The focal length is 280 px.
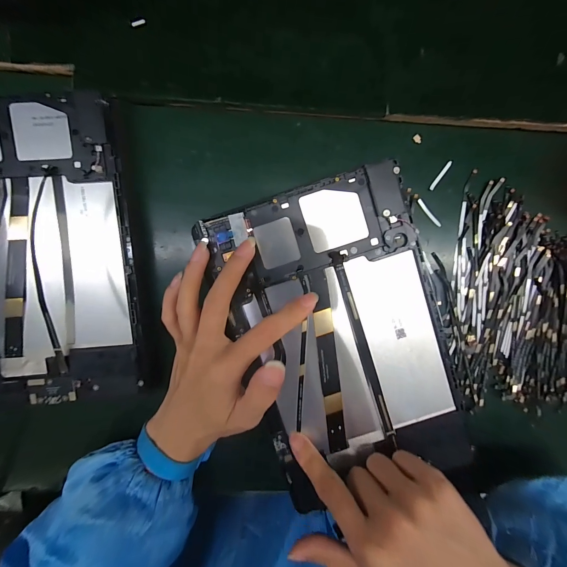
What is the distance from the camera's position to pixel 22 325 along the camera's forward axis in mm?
227

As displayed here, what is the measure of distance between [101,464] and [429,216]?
13.75 inches

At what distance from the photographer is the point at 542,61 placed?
0.24 metres

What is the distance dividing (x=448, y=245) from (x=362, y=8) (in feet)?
0.68

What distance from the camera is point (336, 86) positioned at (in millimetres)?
232

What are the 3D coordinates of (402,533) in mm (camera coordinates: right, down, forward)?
(65, 137, 154)

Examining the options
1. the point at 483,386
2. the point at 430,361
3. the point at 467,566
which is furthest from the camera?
the point at 483,386

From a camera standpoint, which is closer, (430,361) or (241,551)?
(430,361)

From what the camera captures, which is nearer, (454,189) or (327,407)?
(327,407)

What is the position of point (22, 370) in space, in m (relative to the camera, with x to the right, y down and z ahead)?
(-0.214, 0.071, 0.230)

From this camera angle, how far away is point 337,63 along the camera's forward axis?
22.9 cm

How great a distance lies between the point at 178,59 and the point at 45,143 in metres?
0.12

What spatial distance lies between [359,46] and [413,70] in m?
0.05

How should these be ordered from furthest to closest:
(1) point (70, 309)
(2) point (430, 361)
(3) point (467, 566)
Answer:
1. (1) point (70, 309)
2. (2) point (430, 361)
3. (3) point (467, 566)

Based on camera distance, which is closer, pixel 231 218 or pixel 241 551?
pixel 231 218

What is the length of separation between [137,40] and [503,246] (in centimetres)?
35.8

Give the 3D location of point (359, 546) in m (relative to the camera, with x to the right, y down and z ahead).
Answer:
(0.043, 0.149, 0.158)

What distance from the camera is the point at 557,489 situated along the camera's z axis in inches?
8.76

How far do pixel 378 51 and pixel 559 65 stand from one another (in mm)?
158

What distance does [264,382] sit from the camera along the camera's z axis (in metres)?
0.17

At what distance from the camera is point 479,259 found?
25.9 cm

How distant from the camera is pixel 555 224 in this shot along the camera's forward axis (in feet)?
0.86

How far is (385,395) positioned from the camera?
0.696 ft
